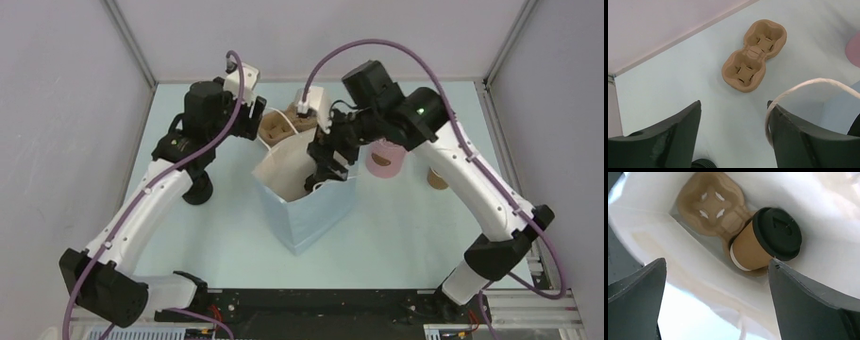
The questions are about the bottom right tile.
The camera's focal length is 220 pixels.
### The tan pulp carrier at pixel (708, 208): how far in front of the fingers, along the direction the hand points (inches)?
approx. 8.6 in

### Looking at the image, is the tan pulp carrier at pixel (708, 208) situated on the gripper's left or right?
left

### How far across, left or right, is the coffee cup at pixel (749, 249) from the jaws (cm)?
right: 5.0 cm

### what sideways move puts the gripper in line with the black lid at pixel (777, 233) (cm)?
right: 9.0 cm

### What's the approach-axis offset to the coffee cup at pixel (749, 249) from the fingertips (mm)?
approx. 120 mm

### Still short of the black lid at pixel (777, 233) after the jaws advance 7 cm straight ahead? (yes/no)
yes

